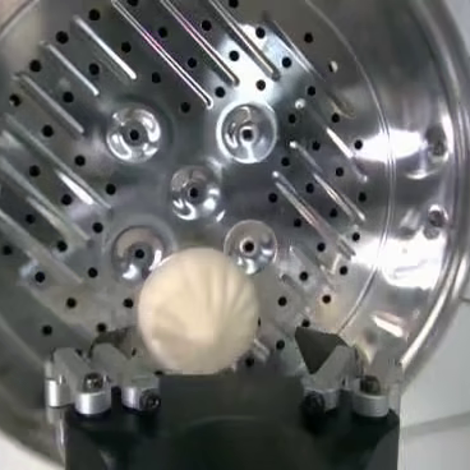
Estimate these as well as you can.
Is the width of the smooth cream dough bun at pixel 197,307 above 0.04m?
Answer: yes
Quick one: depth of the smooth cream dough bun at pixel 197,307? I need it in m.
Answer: Approximately 0.245m.
